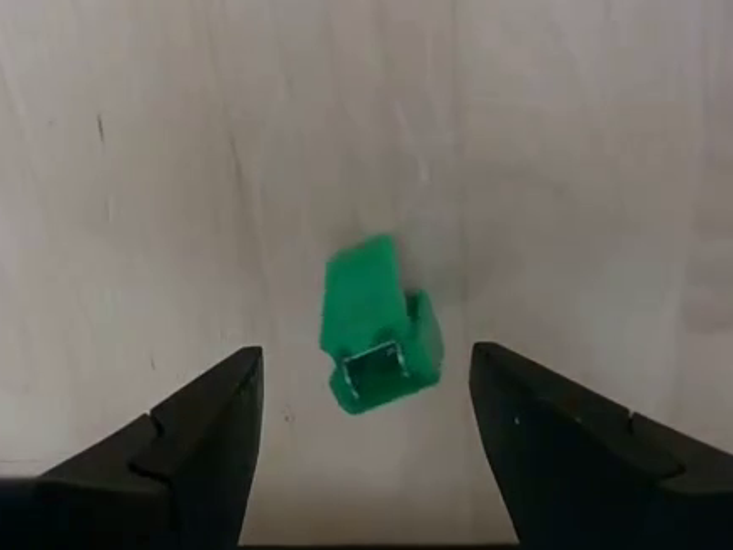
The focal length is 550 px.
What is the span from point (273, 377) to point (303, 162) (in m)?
0.056

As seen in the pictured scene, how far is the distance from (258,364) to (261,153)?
1.79 inches

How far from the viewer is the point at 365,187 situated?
4.58 inches

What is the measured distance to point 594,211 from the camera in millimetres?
117

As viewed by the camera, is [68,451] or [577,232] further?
[68,451]

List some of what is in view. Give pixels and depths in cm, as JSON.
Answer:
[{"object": "green stapler remover", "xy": [377, 337], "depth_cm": 10.0}]

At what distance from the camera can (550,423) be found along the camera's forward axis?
79 mm

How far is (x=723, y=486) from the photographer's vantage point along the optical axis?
2.28 inches

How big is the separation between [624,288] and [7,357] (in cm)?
15.5

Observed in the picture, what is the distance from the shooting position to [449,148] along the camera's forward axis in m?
0.112

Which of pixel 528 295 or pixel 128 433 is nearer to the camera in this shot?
pixel 128 433

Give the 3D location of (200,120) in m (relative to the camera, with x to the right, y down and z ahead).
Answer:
(-0.035, -0.032, 0.111)

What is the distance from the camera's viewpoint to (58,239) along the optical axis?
12.3 cm

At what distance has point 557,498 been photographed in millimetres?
78

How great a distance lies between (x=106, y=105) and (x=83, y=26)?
0.016 meters

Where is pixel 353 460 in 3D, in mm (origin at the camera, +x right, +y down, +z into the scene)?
(-4, 50, 149)

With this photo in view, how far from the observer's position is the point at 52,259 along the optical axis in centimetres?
12.5

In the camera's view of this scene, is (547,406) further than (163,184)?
No
